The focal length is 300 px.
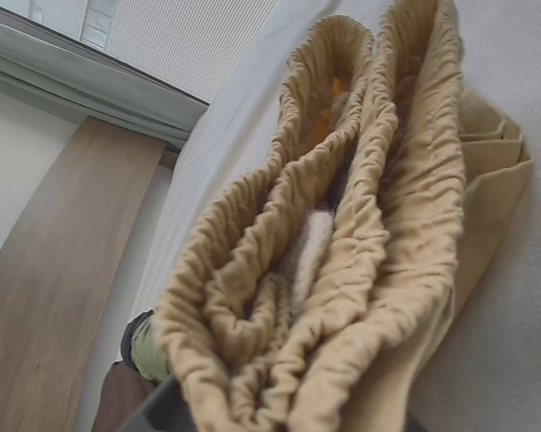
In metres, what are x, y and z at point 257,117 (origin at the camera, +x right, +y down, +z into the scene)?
(-0.018, -0.140, 0.410)

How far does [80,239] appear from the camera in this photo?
932 mm

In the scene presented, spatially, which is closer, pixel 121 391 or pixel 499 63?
pixel 499 63

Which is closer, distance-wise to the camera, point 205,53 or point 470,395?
point 470,395

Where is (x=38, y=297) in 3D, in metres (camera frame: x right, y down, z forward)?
(-0.711, 0.277, 0.778)

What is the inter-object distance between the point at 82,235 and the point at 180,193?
42.2 centimetres

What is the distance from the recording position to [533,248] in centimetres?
8.0

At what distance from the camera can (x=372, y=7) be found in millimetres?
226

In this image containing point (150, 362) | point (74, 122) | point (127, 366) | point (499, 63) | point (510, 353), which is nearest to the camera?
point (510, 353)

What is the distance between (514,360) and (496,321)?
0.015 meters

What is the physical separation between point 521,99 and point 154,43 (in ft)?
4.131

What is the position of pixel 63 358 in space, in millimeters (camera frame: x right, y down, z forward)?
(-597, 440, 739)

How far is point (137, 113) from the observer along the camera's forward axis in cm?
112.8

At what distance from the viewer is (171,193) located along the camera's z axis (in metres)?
1.039

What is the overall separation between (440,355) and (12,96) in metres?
1.694

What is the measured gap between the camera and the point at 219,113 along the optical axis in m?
0.800

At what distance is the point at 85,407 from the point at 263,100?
0.959 m

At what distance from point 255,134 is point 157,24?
36.41 inches

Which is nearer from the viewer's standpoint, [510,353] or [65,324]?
[510,353]

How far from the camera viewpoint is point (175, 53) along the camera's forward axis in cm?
104.2

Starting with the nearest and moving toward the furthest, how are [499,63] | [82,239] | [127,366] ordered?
1. [499,63]
2. [127,366]
3. [82,239]

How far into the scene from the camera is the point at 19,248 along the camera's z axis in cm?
80.7

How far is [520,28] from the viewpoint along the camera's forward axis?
0.095 meters
